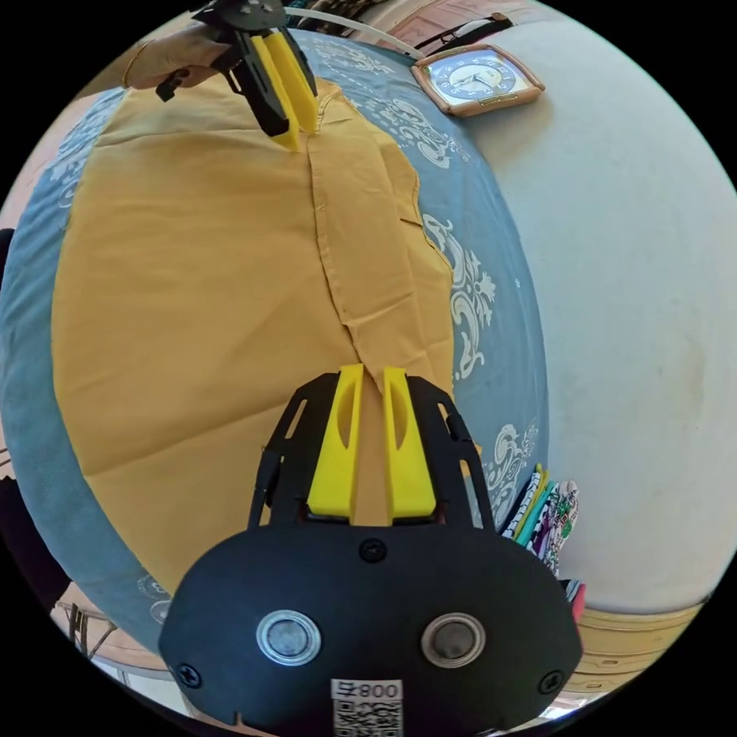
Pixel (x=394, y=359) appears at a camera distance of 23.5 centimetres.
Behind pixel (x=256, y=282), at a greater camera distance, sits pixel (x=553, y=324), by 41.2 centimetres.
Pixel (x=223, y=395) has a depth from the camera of 14.8 centimetres.
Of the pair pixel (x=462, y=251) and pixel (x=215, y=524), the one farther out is pixel (x=462, y=251).
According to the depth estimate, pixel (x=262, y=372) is 16.5 centimetres from the camera.
